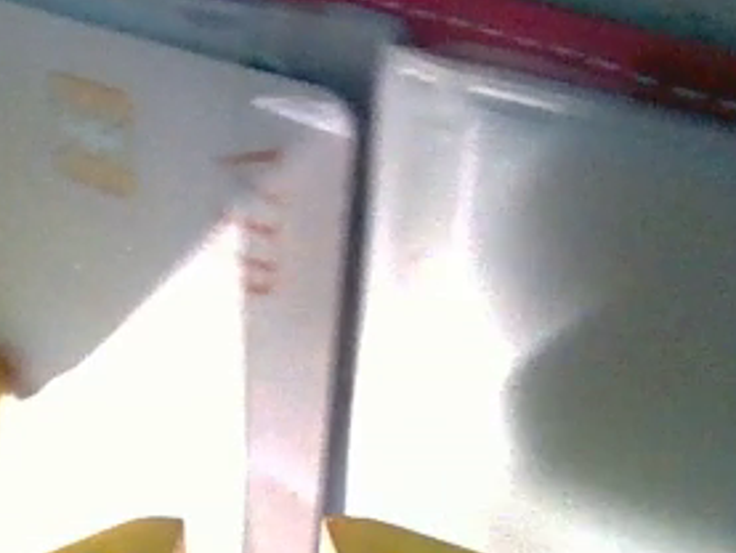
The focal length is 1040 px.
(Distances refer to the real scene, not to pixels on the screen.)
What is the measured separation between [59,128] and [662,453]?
0.062 metres

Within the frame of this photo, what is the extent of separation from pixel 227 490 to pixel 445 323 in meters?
0.041

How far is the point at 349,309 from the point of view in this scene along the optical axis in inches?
3.69

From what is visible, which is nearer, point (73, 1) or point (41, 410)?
point (73, 1)

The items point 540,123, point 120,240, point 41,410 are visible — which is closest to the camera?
point 540,123

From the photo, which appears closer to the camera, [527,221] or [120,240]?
[527,221]

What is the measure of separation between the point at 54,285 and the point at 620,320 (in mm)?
62

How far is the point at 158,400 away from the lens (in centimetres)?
11.0

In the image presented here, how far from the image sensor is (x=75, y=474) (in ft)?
0.413

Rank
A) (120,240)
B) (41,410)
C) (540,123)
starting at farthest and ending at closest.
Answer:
(41,410)
(120,240)
(540,123)

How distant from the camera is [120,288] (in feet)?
0.344

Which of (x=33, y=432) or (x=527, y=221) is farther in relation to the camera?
(x=33, y=432)

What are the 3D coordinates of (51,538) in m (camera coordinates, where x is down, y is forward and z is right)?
(0.035, 0.138, -0.042)

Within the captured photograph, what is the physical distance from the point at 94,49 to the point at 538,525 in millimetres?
57

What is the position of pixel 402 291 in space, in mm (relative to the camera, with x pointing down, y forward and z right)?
(1, 86, 3)

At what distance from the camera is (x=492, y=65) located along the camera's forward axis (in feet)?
0.260

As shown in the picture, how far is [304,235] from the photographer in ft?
0.296

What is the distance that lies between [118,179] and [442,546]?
1.75 inches

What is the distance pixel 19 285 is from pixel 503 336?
59 millimetres

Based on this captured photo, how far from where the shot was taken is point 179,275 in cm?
10.0

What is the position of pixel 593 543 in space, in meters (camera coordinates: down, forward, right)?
(0.021, 0.087, 0.018)

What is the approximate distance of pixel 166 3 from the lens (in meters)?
0.089

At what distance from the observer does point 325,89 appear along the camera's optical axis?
84 mm
